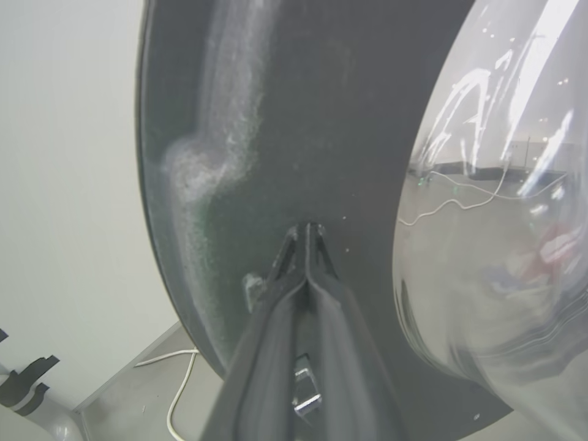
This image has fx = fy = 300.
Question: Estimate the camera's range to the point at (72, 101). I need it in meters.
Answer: The depth is 0.496 meters.

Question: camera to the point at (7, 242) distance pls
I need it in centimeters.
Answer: The camera is 52.9 centimeters from the point at (7, 242).

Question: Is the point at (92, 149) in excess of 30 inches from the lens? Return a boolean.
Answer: False

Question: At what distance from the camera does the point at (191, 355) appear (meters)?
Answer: Estimated at 0.828 meters.

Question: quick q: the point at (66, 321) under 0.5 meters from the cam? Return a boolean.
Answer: False

